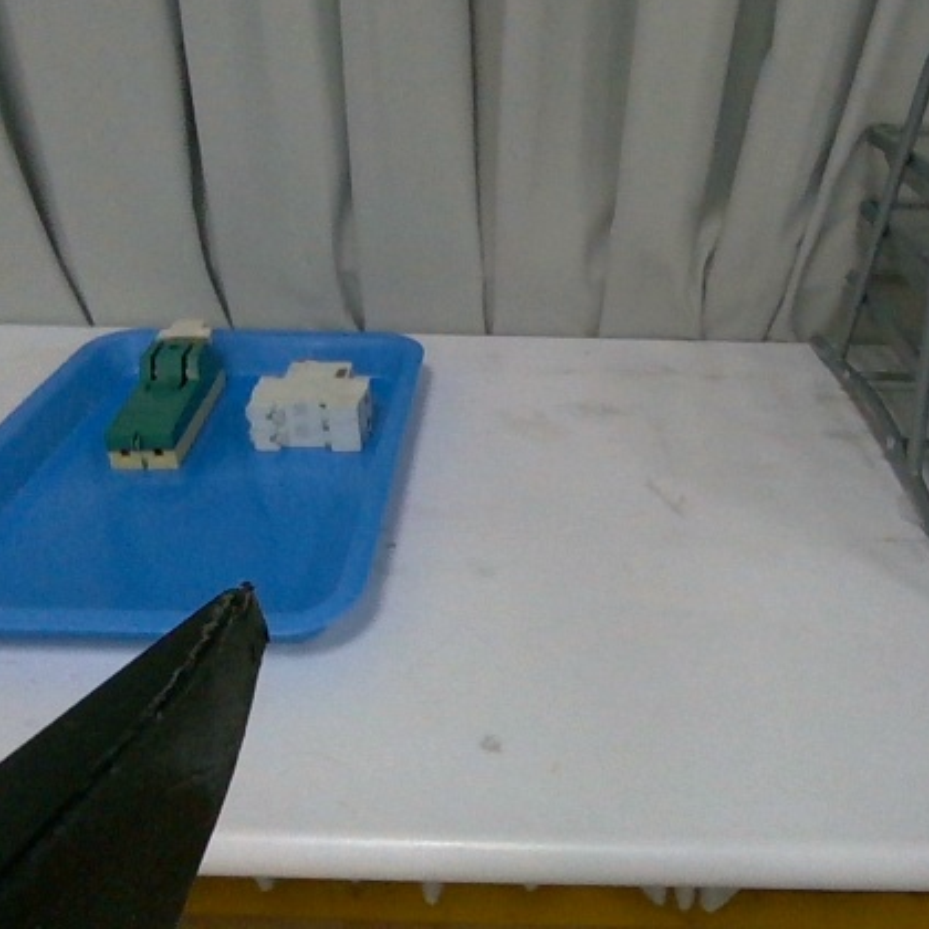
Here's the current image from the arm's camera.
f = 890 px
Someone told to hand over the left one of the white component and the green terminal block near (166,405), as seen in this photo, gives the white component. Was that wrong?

yes

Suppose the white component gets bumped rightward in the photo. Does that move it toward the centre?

yes

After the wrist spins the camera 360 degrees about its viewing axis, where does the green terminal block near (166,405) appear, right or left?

left

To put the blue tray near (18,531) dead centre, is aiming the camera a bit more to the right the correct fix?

no

